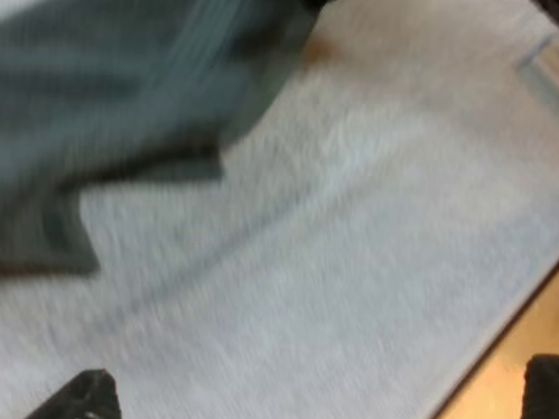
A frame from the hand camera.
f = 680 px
1. Camera-to-surface at x=219, y=306 range? No need to be exact. Answer in a sentence.
The surface at x=219, y=306 sits 36 cm from the camera.
2. The surface at x=75, y=70 is how far from the camera? No need to be exact. Answer in a sentence.
The distance from the camera to the surface at x=75, y=70 is 40 cm.
3. What is the Euclidean distance between the surface at x=219, y=306 and the surface at x=75, y=70? No need to be exact. Answer in a sentence.
The real-world distance between the surface at x=219, y=306 and the surface at x=75, y=70 is approximately 16 cm.
4. Tell me which of the surface at x=87, y=216 and the surface at x=499, y=193 sits nearer to the lens. Answer in a sentence.
Looking at the surface at x=87, y=216 and the surface at x=499, y=193, the camera sits closer to the surface at x=87, y=216.
5. distance camera the surface at x=91, y=9
No need to be exact. Answer in a sentence.
The surface at x=91, y=9 has a depth from the camera of 42 cm.
